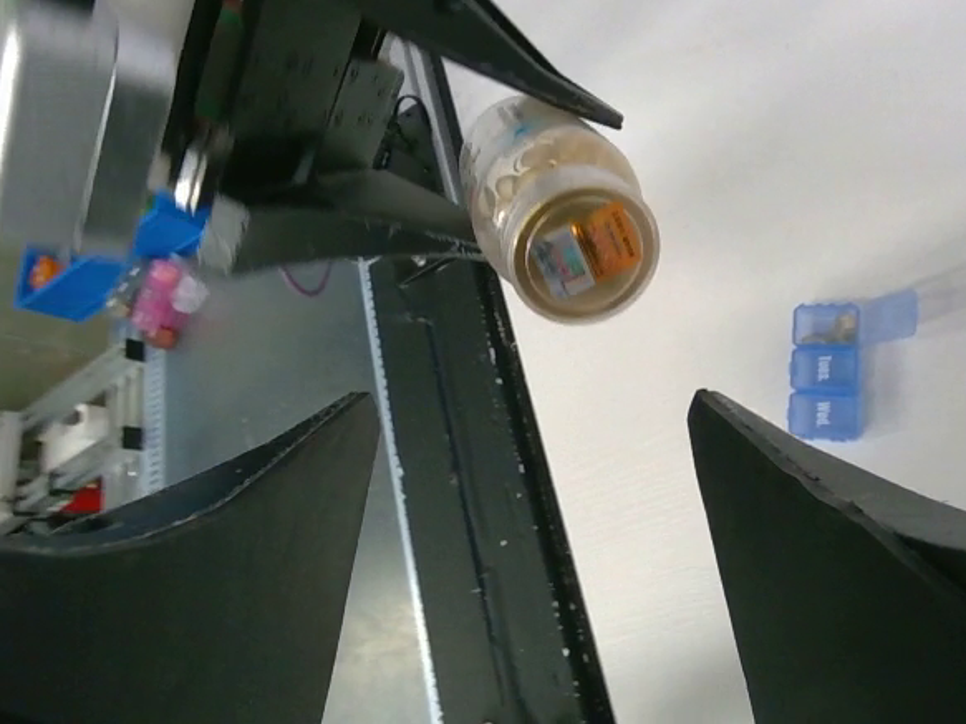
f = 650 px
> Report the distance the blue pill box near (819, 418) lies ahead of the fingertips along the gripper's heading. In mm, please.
118
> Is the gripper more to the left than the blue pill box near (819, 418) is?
yes
